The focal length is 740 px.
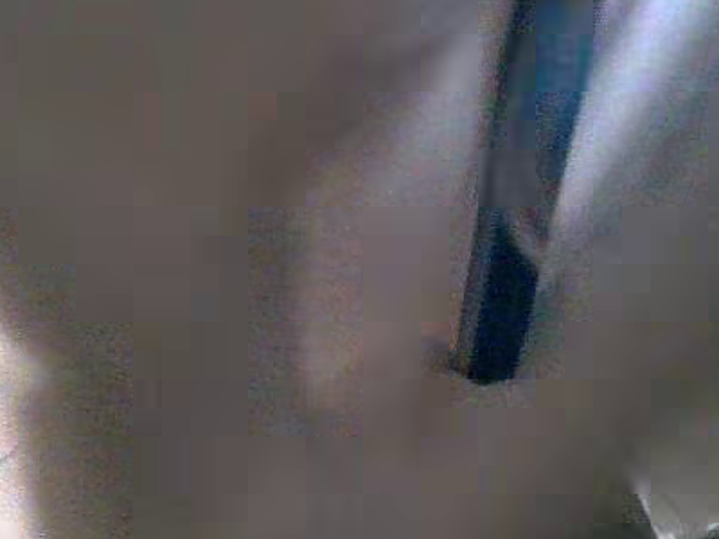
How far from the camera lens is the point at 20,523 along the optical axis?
23.59 inches

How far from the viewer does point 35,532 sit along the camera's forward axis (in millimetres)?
599

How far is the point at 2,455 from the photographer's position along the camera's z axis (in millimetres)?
616

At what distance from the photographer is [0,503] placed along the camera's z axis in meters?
0.601
